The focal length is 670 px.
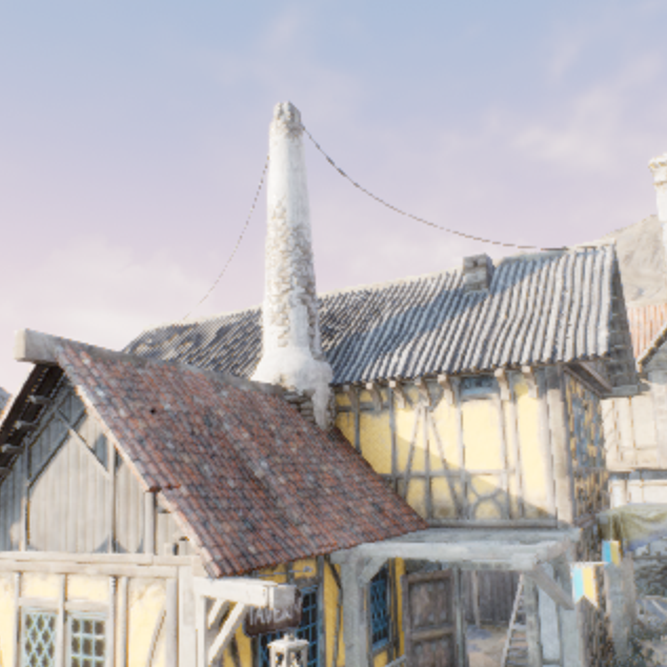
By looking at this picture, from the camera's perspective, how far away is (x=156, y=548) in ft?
25.7

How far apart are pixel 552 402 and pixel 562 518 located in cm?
206

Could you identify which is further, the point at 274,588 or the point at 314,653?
the point at 314,653

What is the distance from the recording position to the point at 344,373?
13.8 m

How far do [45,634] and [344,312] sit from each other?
33.3 feet

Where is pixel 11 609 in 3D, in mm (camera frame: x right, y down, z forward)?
(-4308, 3718, 8758)

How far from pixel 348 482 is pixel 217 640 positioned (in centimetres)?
534

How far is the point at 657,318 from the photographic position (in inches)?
939

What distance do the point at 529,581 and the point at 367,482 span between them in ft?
11.1

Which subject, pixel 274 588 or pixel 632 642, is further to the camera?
pixel 632 642

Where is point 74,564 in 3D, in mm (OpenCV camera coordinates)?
(-3262, 2946, 8292)

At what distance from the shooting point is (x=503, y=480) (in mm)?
12270

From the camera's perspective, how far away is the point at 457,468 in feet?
41.9

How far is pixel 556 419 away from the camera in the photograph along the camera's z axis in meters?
12.0

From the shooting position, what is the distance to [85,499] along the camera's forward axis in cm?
850

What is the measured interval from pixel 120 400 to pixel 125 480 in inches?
41.5

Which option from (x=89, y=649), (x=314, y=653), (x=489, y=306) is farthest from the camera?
(x=489, y=306)

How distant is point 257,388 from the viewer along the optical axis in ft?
41.3

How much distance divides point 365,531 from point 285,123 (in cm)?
909

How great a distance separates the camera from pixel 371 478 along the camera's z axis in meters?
13.0

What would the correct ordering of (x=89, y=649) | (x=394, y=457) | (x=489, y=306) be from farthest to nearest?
(x=489, y=306) > (x=394, y=457) > (x=89, y=649)

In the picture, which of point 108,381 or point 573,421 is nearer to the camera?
point 108,381

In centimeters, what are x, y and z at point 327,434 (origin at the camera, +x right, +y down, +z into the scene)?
(-12, 208, 1341)
